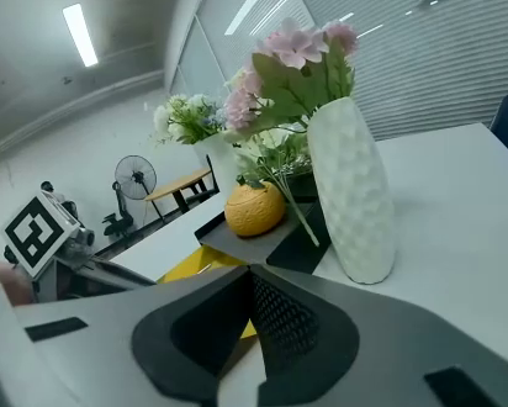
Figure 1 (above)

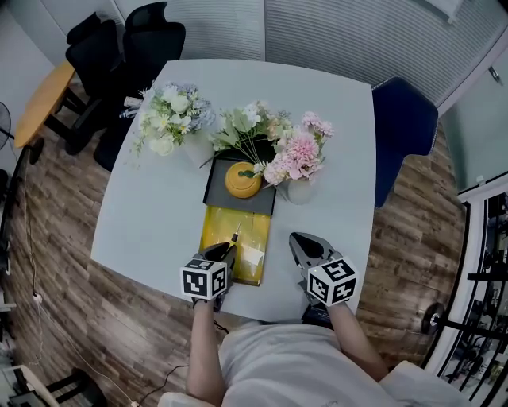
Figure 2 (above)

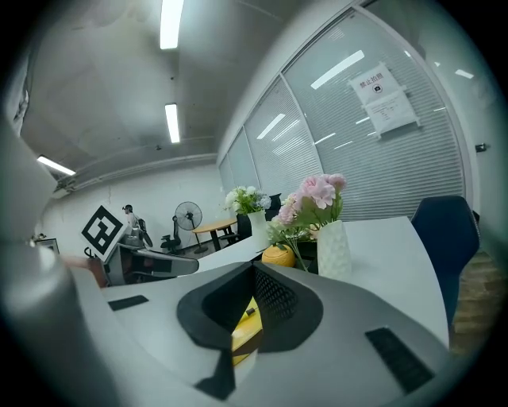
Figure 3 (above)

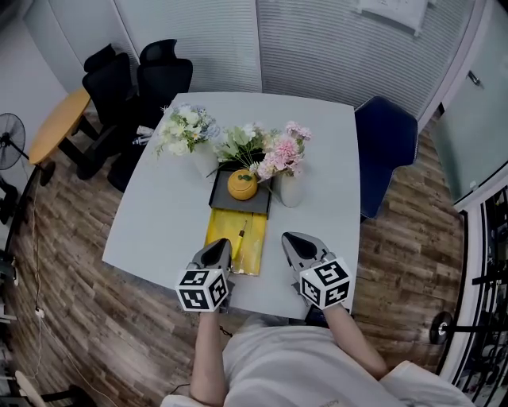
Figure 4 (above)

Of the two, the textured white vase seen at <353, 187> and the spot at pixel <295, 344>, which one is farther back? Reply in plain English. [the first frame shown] The textured white vase seen at <353, 187> is further away.
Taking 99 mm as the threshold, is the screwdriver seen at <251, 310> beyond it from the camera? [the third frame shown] Yes.
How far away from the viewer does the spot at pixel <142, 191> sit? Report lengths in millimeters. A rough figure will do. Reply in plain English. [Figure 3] The spot at pixel <142, 191> sits about 2877 mm away.
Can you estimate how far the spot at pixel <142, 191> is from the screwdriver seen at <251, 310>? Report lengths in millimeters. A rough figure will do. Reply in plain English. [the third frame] About 4349 mm, straight-line.
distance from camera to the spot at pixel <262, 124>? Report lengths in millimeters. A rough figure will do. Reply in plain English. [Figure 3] Looks like 1553 mm.
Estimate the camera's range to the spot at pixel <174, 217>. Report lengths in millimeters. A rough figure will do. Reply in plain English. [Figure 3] Roughly 3079 mm.
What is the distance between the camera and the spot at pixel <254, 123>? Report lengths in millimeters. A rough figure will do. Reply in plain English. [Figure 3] 1676 mm from the camera.
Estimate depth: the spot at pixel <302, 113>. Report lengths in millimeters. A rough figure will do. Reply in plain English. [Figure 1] Roughly 159 mm.
